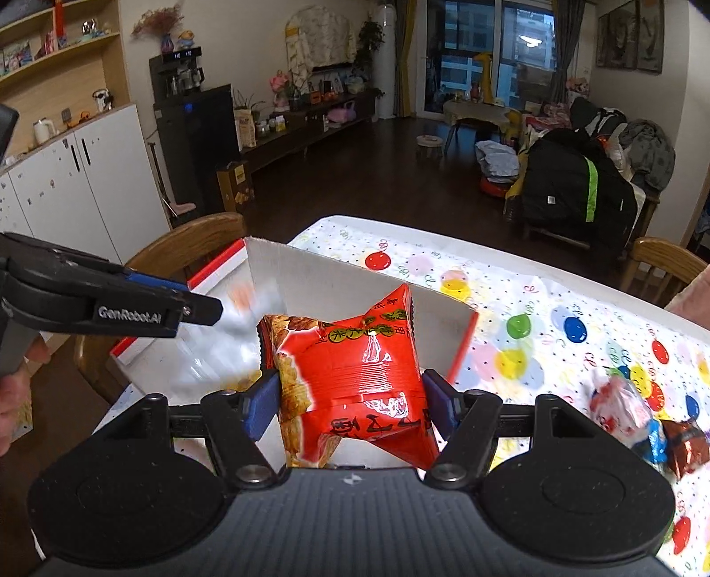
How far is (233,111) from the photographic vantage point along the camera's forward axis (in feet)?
6.28

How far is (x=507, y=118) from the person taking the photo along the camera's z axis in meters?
2.80

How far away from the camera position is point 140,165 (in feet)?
4.86

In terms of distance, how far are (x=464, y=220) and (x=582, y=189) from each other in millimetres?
802

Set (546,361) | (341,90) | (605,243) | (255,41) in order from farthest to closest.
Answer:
(341,90), (255,41), (605,243), (546,361)

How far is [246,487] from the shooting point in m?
0.05

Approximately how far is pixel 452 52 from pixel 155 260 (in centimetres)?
471.8

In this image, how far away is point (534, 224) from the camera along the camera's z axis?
1.67 m

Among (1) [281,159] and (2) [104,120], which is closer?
(2) [104,120]

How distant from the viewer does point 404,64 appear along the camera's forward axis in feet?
12.09

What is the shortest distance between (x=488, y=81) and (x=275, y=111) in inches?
109.56

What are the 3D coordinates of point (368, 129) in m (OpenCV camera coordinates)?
(0.213, -2.019, 3.662)

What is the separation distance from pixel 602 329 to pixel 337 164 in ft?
8.89

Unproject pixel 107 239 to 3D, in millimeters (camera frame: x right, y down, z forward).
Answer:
(-1340, -313, 1453)

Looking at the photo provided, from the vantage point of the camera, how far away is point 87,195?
1251 millimetres

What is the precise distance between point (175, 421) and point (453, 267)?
0.47 metres

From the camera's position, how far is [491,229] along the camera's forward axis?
192.0 centimetres

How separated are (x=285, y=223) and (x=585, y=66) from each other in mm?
4209

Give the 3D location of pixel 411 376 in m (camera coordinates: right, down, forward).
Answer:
(0.022, 0.029, 0.116)

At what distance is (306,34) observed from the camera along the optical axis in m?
2.52

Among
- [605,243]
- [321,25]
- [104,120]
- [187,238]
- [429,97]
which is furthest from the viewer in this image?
[429,97]

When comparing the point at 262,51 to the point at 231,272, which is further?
the point at 262,51

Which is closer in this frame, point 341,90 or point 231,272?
point 231,272
